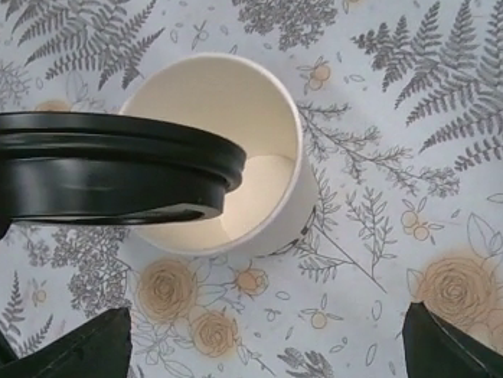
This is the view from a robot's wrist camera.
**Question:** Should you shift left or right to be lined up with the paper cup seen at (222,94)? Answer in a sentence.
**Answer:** Compared with the jaws, the paper cup seen at (222,94) is off to the left.

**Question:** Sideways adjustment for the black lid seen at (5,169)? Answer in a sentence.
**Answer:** Lining my fingers up with the black lid seen at (5,169) takes a sideways move of 6.1 cm left.

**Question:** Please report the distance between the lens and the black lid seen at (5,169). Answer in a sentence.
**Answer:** The z-distance from the camera to the black lid seen at (5,169) is 13.0 cm.

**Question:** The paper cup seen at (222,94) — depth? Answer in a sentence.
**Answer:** The distance from the camera to the paper cup seen at (222,94) comes out to 27.0 cm.

